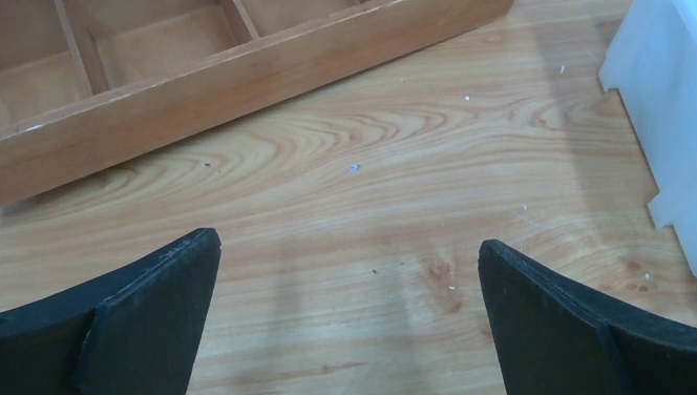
(1) depth from camera for point (652, 82)
Give it in centimeters. Digits only.
Solution: 21.6
(2) I need the actual distance from point (652, 82) to point (74, 144), not the on-screen one. Give it in centimeters. Digits only.
Solution: 28.6
(3) Say which is more distant from the camera: point (96, 364) or point (74, 144).
Solution: point (74, 144)
(4) Which is nearest the camera out of point (630, 295) and point (357, 146)?
Solution: point (630, 295)
(5) How far is point (290, 174) away from point (96, 364)? Give it in centimeters. Digits only.
Solution: 18.2
(6) Find the depth of point (301, 54). Give it in centimeters. Digits only.
Solution: 24.5
(7) Measure point (630, 295) to point (301, 54), straight line. Give it in centimeters. Digits only.
Solution: 20.2
